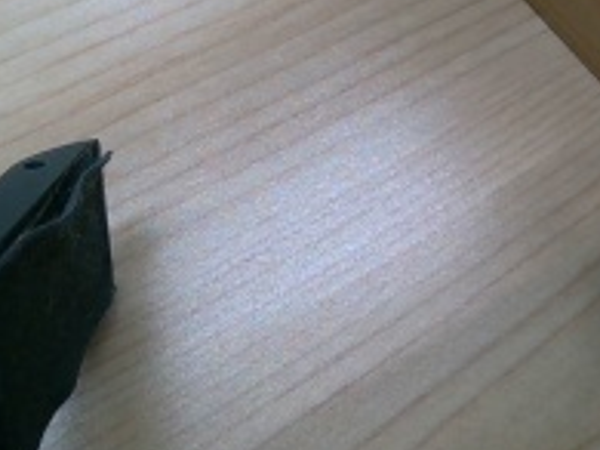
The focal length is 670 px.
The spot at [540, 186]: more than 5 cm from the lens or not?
Yes.
